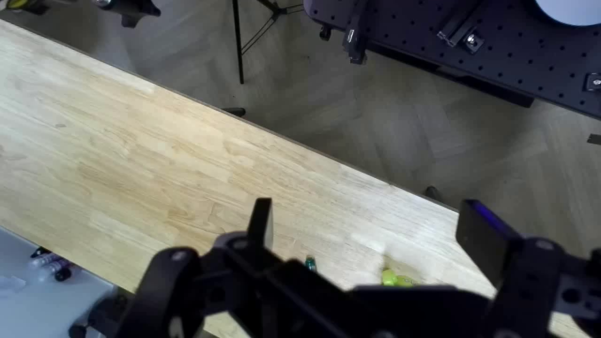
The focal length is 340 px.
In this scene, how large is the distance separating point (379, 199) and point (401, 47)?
28.3cm

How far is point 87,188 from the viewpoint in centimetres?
82.9

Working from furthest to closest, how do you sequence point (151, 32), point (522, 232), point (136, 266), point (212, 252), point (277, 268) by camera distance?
point (151, 32), point (522, 232), point (136, 266), point (212, 252), point (277, 268)

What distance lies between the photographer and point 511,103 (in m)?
1.244

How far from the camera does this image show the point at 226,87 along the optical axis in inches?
59.16

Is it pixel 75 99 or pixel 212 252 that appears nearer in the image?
pixel 212 252

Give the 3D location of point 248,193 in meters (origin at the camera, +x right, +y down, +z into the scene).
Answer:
(-0.115, 0.048, 0.735)

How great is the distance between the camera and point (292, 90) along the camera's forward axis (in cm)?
143.6

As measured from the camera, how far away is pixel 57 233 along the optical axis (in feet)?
2.887

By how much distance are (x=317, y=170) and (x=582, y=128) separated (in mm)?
1094

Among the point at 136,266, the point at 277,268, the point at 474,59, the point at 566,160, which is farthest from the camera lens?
the point at 566,160

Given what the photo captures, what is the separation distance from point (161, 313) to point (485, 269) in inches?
4.70

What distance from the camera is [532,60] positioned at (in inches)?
22.04

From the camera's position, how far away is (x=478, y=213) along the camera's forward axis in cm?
14.2

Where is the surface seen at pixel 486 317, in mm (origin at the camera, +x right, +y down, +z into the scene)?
(40, 32, 75)

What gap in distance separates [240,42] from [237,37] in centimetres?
2.2

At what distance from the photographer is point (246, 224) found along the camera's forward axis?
2.464ft

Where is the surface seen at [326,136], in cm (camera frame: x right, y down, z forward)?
(10.2, -14.3, 143.6)

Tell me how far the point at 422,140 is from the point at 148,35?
1275 millimetres

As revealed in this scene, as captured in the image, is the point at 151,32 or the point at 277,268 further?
the point at 151,32

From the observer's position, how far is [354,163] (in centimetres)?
142.6

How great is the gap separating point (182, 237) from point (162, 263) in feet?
2.431

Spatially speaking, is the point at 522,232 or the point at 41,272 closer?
the point at 522,232
